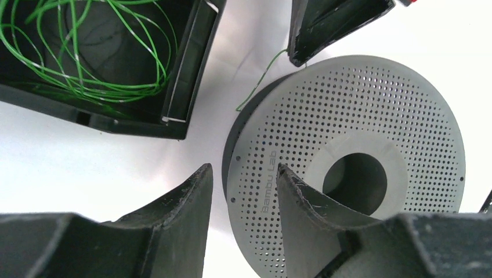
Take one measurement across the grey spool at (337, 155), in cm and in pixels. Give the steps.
Physical size ≈ 18.8 cm
Opposite edges: (227, 198), (451, 112)
Size in pixels = √((451 - 227)² + (198 - 112)²) = 240 px
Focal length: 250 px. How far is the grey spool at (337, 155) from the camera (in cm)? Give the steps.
Depth = focal length · physical size / size in pixels = 250 · 18.8 / 240 = 19.6 cm
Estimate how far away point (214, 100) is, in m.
0.230
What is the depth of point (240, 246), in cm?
18.1
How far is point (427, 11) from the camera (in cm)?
25.5
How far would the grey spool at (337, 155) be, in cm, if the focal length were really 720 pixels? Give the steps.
Depth = focal length · physical size / size in pixels = 720 · 18.8 / 240 = 56.4 cm
